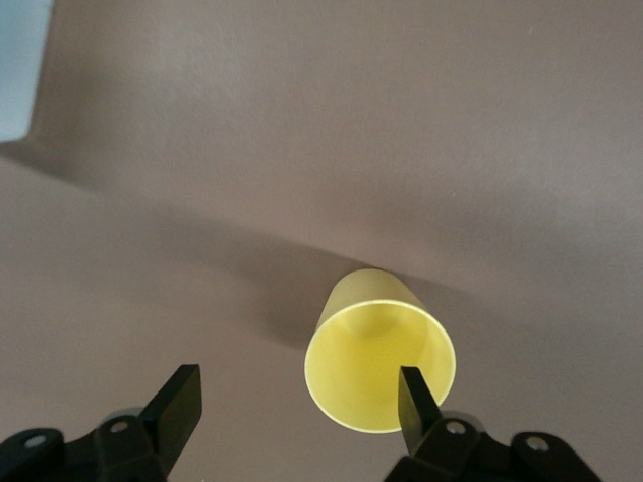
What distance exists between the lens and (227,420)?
29.9cm

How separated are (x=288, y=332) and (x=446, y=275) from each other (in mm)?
116

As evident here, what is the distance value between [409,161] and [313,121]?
65 millimetres

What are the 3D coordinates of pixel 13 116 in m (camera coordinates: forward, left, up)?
(0.247, 0.193, 0.078)

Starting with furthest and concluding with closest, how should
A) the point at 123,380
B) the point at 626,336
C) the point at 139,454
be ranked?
the point at 123,380, the point at 626,336, the point at 139,454

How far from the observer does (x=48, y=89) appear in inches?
9.87

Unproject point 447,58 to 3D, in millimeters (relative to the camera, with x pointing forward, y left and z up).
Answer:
(233, -74, 108)

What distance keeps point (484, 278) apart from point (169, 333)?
0.735 ft

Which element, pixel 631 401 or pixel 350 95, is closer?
pixel 350 95

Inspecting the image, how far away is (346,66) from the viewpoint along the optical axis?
0.778 ft

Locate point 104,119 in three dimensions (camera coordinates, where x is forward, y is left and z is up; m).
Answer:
(0.253, 0.139, 0.078)

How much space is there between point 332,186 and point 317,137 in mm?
32

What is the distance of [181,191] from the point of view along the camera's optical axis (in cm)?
26.0

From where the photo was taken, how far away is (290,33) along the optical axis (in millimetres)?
235

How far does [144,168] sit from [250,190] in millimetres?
71

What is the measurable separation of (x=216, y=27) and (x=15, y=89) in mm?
129

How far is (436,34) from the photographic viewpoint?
23.0 centimetres

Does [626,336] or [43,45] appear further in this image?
[626,336]

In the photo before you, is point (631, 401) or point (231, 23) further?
point (631, 401)

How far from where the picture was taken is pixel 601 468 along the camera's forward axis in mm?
291

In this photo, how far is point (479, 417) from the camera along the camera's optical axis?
0.29 meters

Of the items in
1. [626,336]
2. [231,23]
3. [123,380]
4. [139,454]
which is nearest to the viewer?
[139,454]

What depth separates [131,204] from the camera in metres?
0.26
